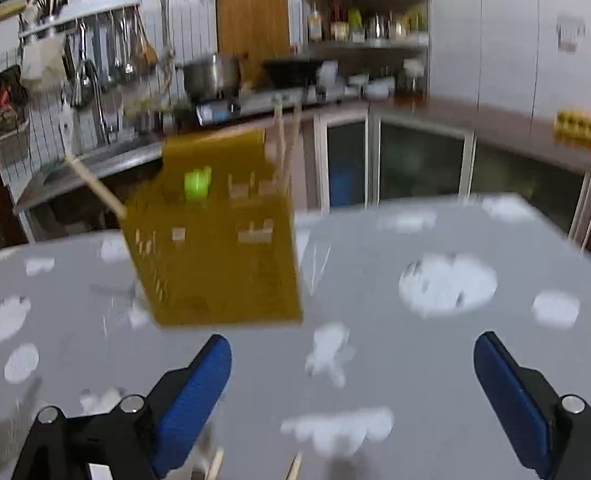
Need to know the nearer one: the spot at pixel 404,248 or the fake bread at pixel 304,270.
I'd need a view that shows the fake bread, and this one doesn't.
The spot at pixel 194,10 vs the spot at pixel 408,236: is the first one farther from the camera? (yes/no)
yes
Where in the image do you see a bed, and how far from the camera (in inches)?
No bed in view, so I can't say.
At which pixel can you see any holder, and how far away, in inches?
220,260, 11.0 inches
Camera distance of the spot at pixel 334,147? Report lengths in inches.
57.5 inches
